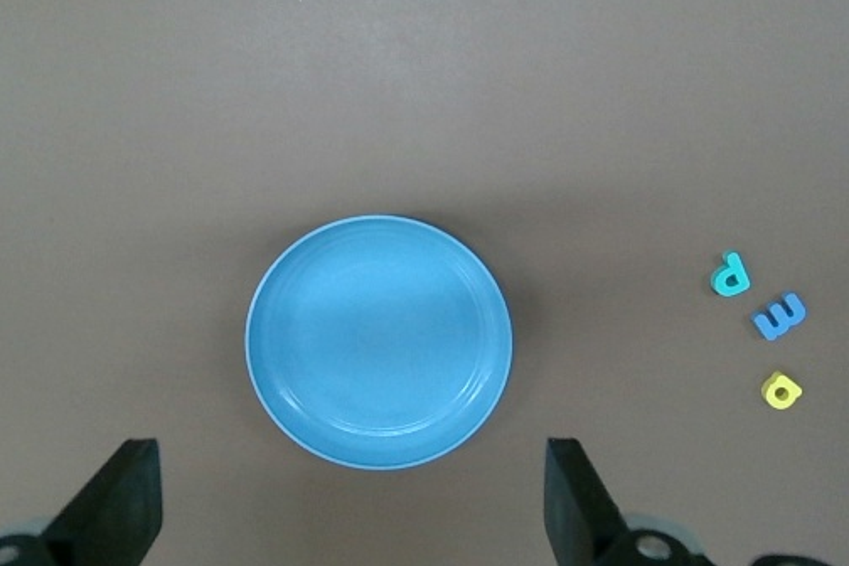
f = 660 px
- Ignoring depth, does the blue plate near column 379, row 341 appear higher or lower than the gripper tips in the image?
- higher
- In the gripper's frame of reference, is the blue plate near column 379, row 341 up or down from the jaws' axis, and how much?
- down by 7.0 centimetres
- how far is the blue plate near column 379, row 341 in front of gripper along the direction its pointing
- 33.2 centimetres
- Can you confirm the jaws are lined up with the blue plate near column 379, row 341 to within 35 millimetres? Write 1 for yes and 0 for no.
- 0
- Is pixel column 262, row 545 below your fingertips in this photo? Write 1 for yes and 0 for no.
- 1
